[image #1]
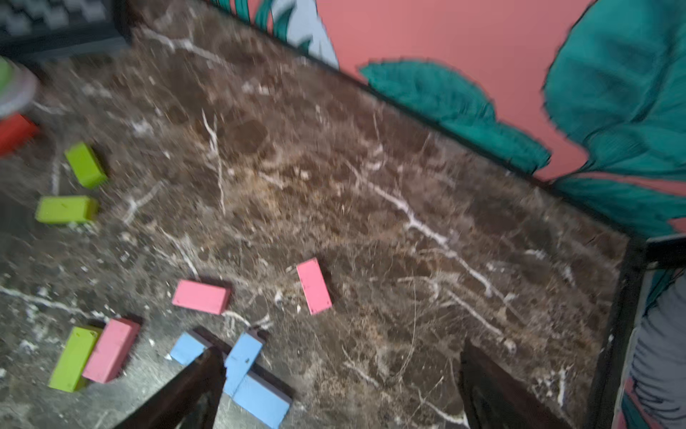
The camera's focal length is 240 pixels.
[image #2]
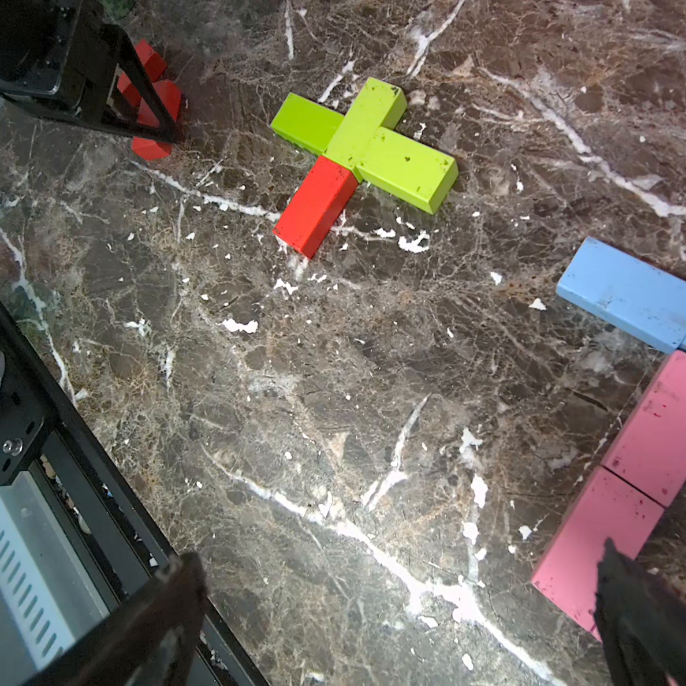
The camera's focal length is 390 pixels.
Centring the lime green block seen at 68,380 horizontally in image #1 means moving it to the right.
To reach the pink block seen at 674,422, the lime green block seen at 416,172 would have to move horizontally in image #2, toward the right.
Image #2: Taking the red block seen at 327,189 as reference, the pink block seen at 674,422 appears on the right side in the photo.
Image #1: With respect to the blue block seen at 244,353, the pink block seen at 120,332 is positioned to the left in the frame.
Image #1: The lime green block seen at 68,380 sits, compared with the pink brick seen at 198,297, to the left in the photo.
